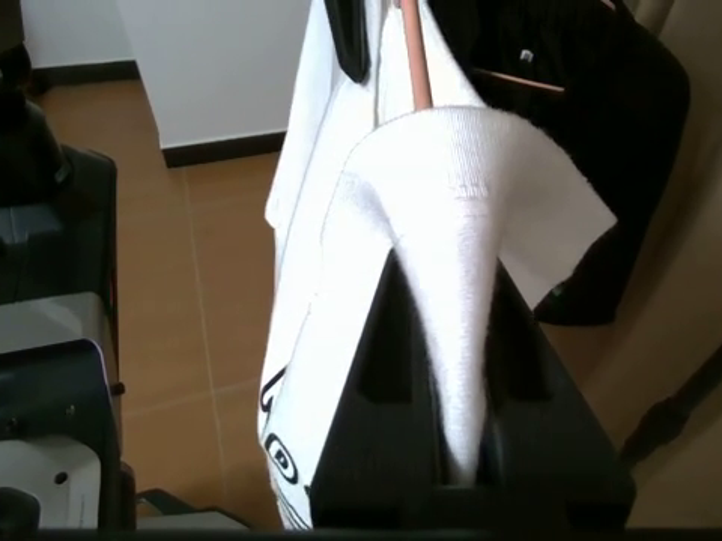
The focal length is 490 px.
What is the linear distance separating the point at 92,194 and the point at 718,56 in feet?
2.253

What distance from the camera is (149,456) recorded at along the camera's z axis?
1151 millimetres

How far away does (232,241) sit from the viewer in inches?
62.22

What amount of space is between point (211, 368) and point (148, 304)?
0.289 m

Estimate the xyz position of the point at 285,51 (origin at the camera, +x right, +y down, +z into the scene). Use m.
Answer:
(-0.245, -0.716, 1.598)

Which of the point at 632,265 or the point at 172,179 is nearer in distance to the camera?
the point at 632,265

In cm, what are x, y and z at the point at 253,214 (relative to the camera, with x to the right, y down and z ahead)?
(-35.8, -19.0, 166.3)

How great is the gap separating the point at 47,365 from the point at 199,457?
85.9 centimetres

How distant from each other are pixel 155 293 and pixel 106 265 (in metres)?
1.058

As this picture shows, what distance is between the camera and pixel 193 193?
1710mm

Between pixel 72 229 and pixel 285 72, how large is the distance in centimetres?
134.2

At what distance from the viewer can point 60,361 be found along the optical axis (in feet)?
1.268

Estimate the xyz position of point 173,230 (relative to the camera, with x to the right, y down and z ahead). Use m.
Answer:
(-0.593, -0.127, 1.594)

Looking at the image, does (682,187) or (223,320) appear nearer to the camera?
(682,187)

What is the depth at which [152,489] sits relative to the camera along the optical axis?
1106mm

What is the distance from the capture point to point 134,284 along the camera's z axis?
1.452 m

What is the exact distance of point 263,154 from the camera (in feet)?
6.110

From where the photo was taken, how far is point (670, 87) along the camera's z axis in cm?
51.7

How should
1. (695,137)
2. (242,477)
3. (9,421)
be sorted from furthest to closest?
1. (242,477)
2. (695,137)
3. (9,421)

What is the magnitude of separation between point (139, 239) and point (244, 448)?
30.35 inches

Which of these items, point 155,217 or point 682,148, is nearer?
point 682,148

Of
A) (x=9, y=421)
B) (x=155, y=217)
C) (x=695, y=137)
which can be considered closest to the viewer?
(x=9, y=421)

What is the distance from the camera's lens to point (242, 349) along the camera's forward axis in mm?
1335
